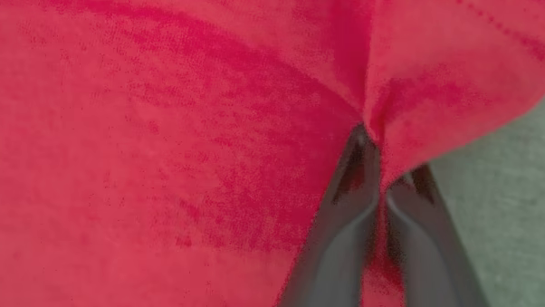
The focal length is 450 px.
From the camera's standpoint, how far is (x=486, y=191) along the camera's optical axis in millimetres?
93

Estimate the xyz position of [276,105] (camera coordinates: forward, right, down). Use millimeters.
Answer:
(101, 1, -11)

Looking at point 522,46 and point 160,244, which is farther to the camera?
point 160,244

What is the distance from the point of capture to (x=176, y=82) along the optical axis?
10.5 cm

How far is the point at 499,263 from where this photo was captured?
9.7 centimetres

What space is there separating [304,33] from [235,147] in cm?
3.0

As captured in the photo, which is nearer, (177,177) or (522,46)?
(522,46)

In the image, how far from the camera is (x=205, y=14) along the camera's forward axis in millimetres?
99

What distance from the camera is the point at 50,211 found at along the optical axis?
11.6 centimetres

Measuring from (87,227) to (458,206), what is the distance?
85 mm

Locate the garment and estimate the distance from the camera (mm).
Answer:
(71,61), 109 mm

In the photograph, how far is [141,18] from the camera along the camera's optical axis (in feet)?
0.339

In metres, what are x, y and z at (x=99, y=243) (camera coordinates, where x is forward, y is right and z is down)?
(0.114, -0.039, 0.020)

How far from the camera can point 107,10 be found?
0.104m

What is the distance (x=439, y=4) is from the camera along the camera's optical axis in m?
0.080

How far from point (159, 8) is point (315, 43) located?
0.115ft

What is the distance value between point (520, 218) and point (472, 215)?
0.44 inches
